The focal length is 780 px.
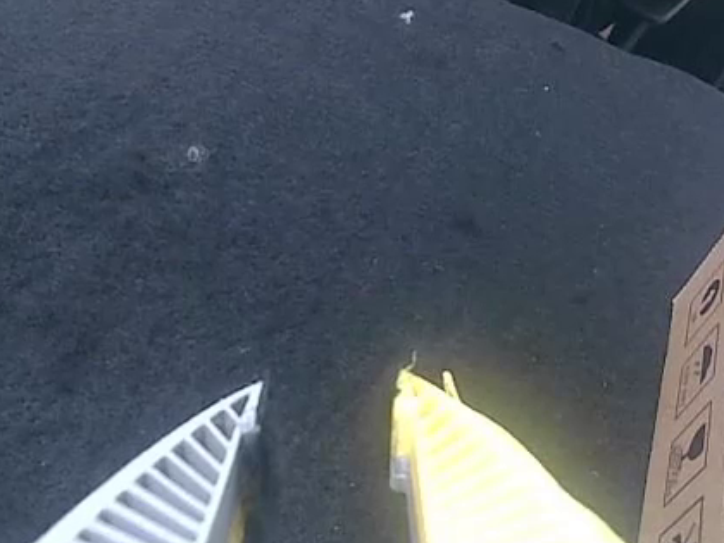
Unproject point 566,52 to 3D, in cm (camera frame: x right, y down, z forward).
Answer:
(10.9, -11.7, 42.0)

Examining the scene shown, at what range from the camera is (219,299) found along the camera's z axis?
0.258m

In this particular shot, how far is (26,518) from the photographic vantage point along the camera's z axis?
198 mm

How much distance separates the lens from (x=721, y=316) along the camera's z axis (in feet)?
0.812

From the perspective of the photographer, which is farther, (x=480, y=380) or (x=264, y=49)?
(x=264, y=49)

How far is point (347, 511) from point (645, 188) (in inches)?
8.43

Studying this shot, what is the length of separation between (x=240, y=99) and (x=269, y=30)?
0.060 m

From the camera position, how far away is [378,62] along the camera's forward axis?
37.5cm

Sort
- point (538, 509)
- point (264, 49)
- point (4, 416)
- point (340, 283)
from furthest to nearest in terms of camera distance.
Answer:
point (264, 49), point (340, 283), point (4, 416), point (538, 509)

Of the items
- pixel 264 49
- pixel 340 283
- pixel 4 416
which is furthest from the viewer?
pixel 264 49

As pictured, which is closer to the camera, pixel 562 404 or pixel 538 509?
pixel 538 509

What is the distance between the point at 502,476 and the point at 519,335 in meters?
0.177

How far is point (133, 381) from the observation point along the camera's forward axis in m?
0.230

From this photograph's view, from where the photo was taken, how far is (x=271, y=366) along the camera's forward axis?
0.245 meters

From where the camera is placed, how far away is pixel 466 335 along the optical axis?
272mm

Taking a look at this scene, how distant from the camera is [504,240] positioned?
0.309 metres

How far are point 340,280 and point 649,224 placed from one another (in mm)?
145

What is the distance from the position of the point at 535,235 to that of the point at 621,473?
0.103m

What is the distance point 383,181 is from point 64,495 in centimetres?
17.0

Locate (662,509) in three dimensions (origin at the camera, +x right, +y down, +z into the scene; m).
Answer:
(0.085, 0.067, 0.225)

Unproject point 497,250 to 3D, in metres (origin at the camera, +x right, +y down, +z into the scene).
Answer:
(0.052, -0.008, 0.304)

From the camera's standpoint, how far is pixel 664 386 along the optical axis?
0.273m

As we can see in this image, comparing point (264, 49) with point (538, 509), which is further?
point (264, 49)
